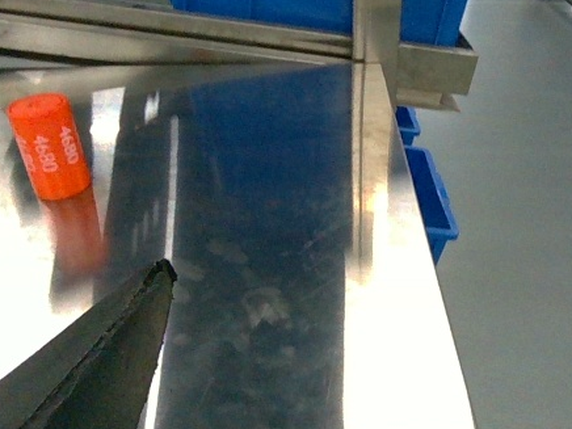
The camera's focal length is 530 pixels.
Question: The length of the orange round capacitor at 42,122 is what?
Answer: The length of the orange round capacitor at 42,122 is about 91 mm.

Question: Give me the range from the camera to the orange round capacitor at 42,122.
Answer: The range from the camera to the orange round capacitor at 42,122 is 420 mm.

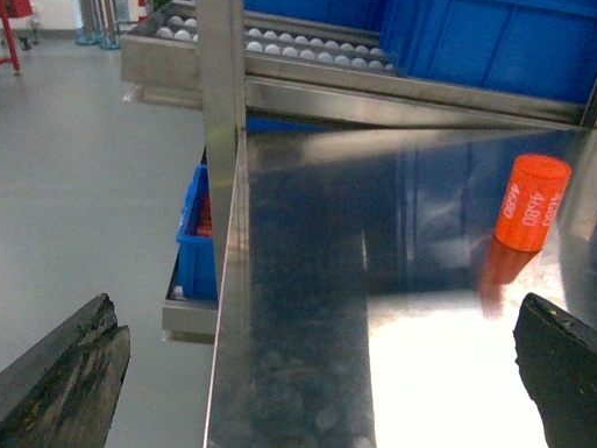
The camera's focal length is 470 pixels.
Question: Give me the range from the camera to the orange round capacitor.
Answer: The range from the camera to the orange round capacitor is 413 mm.

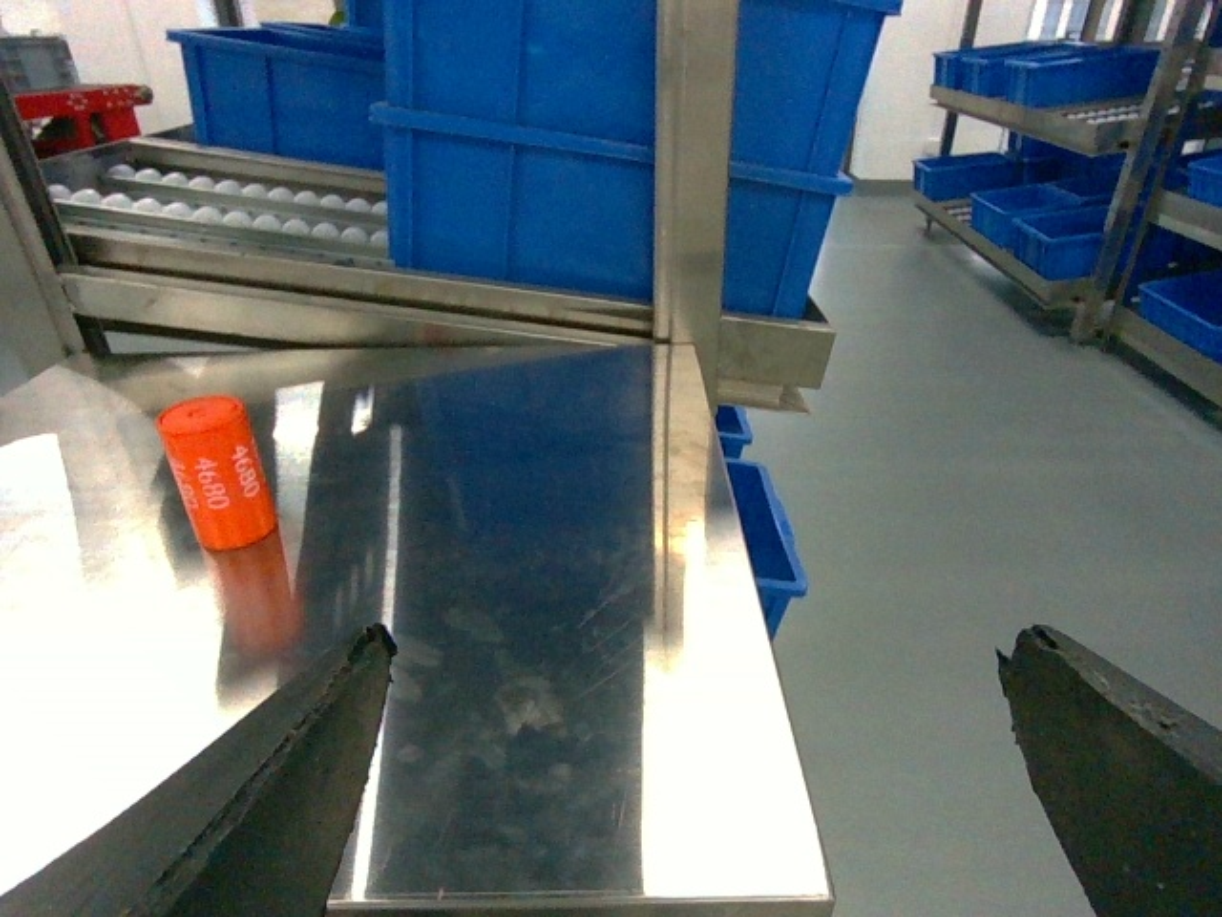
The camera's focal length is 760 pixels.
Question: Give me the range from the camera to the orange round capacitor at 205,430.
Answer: The range from the camera to the orange round capacitor at 205,430 is 424 mm.

